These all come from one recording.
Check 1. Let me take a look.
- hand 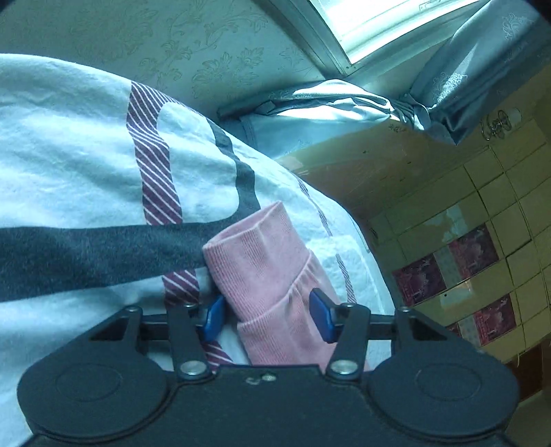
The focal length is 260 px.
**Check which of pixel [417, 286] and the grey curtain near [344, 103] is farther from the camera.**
Pixel [417, 286]

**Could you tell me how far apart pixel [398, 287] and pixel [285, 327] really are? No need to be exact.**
2.5 m

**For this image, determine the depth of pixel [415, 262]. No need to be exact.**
2.1 m

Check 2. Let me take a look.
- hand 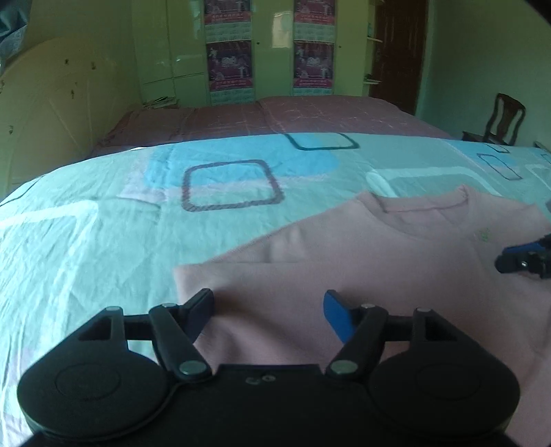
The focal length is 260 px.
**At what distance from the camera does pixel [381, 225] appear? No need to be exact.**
0.2 m

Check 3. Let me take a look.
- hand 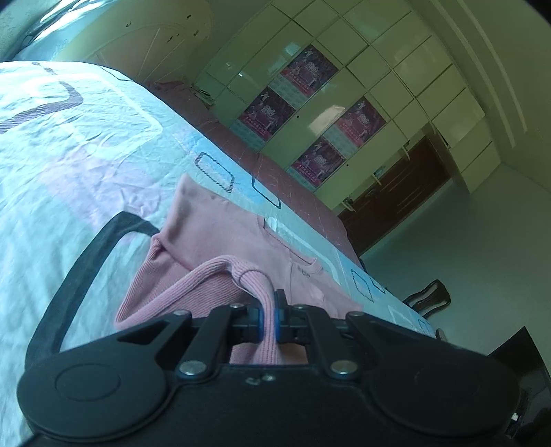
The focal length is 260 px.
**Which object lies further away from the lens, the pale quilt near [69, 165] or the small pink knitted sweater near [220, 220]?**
The small pink knitted sweater

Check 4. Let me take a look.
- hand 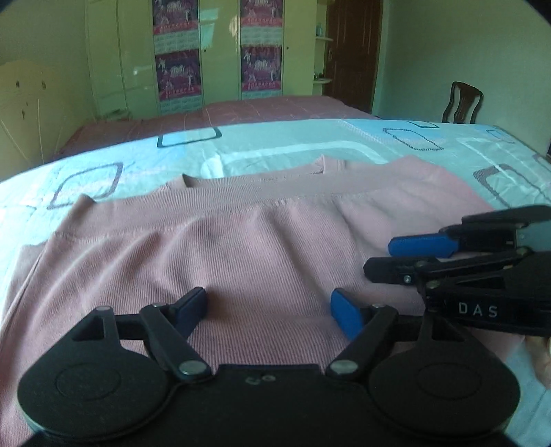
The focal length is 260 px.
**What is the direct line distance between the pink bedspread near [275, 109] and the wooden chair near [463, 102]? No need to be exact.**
2.0 m

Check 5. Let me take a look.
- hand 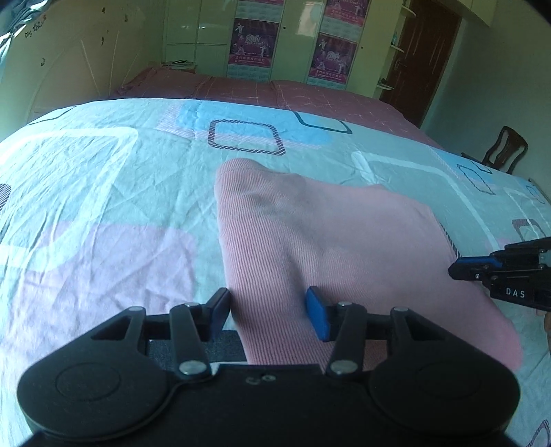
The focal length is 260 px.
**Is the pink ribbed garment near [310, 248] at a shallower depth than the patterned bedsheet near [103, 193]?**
Yes

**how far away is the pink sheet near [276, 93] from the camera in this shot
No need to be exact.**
1.4 m

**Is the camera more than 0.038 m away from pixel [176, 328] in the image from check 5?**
Yes

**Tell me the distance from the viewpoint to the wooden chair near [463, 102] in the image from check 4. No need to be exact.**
1.7 m

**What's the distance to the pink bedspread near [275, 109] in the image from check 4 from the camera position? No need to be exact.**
1.4 m

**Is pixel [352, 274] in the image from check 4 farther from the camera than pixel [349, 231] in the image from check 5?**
No

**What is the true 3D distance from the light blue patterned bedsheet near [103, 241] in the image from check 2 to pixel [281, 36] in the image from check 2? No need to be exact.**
2.3 m

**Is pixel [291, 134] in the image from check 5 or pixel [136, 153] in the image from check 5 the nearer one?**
Pixel [136, 153] in the image from check 5

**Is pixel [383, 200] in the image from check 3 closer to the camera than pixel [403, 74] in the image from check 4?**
No

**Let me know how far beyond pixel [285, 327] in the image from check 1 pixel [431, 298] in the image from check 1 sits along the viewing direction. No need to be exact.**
1.9 m

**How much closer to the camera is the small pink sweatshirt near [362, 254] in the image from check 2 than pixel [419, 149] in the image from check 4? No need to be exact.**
0.2 m

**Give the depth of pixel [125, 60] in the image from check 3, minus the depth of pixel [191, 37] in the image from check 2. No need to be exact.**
-0.8 m

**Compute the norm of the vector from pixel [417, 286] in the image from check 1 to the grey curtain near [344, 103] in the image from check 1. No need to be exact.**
2.2 m

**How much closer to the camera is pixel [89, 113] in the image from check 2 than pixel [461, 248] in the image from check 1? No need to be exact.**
1.0 m

